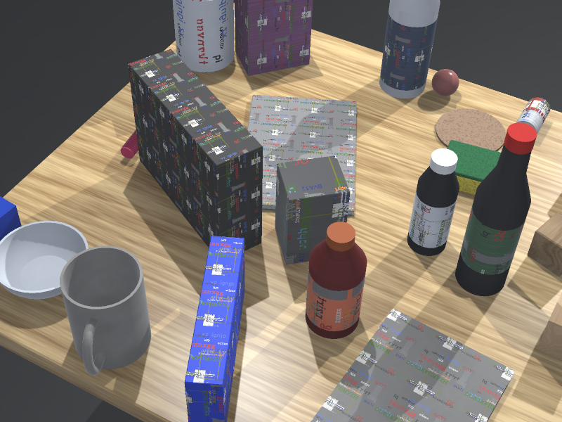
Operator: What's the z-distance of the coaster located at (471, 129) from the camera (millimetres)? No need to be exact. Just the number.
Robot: 1253
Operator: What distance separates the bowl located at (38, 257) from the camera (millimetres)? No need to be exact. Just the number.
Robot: 1068
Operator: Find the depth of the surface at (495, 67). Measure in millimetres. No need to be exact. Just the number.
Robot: 2399
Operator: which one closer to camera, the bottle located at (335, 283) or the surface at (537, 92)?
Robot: bottle located at (335, 283)
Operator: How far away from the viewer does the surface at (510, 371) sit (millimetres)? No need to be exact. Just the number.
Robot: 965
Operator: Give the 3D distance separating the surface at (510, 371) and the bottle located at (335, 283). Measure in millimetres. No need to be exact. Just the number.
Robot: 220
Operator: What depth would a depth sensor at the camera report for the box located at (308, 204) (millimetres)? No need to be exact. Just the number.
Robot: 1005
